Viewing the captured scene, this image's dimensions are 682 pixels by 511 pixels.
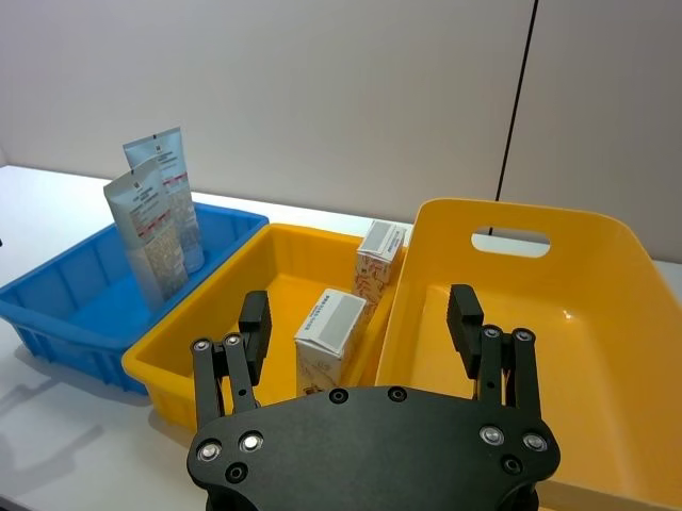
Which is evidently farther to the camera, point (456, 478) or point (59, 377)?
point (59, 377)

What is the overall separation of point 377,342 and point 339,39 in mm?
407

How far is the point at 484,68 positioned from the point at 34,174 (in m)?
0.860

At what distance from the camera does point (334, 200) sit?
68.1 centimetres

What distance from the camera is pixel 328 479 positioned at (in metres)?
0.101

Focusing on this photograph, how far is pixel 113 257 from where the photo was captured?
507mm

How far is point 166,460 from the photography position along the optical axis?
32.9 centimetres

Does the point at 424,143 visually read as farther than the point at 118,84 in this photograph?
No

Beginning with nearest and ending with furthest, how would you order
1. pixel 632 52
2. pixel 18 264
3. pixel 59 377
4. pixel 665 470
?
1. pixel 665 470
2. pixel 59 377
3. pixel 632 52
4. pixel 18 264

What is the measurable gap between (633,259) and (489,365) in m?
0.314

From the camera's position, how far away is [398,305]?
0.316 metres

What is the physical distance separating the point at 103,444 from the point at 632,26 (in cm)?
65.5

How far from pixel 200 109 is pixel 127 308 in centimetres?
34.8

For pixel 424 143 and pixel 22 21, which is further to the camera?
pixel 22 21

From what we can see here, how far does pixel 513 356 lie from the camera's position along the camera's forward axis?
149 millimetres

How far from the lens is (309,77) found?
0.584 metres

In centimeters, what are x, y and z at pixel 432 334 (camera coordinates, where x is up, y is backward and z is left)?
(-8.3, -44.1, -9.5)

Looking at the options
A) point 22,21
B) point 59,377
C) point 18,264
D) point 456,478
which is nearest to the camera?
point 456,478

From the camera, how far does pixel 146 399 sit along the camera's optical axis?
377mm

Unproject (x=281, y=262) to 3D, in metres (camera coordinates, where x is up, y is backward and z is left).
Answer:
(-0.008, -0.519, 0.074)

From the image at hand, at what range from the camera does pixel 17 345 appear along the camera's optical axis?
43.3 cm

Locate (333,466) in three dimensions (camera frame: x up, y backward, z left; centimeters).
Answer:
(-5.3, -10.4, 0.2)

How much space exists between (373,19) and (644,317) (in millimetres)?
442
